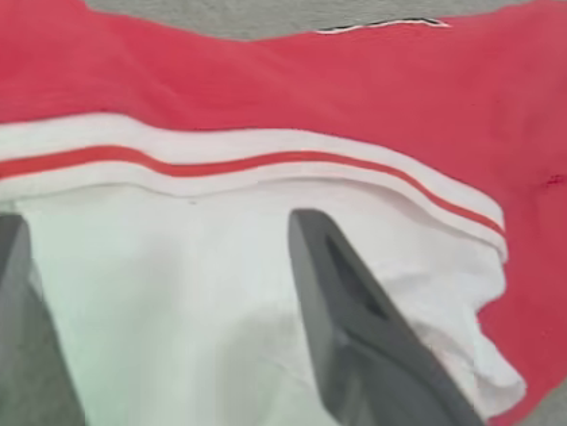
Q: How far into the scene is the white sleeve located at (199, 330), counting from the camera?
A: 144 mm.
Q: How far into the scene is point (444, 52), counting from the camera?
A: 276 mm.
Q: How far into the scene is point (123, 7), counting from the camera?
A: 209 mm.
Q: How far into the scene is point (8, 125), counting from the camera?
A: 133 mm.
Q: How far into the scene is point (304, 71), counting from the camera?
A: 227 mm.
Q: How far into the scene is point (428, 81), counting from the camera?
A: 261 mm.
